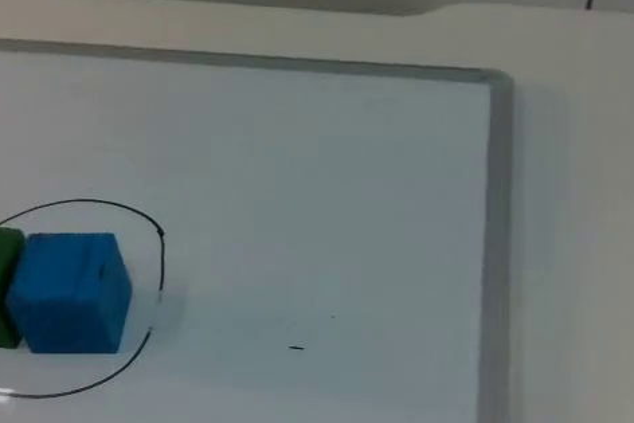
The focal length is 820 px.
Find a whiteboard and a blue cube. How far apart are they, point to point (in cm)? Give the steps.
Whiteboard: at (313, 192), depth ≈ 56.2 cm
Blue cube: at (69, 293), depth ≈ 44.2 cm
Offset across the image ≈ 14.9 cm
Depth offset = 56.2 - 44.2 = 12.0 cm
Distance = √(offset across the image² + depth offset²) = √(14.9² + 12.0²) = 19.1 cm
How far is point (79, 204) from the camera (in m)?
0.56
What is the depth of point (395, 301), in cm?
49.9
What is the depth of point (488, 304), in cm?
49.7
